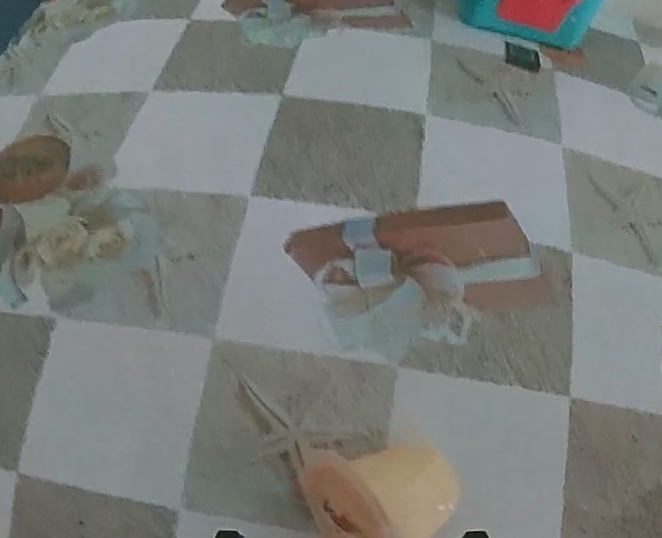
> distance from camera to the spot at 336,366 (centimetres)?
18.4
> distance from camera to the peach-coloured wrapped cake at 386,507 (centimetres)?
13.3
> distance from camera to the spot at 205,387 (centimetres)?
17.9
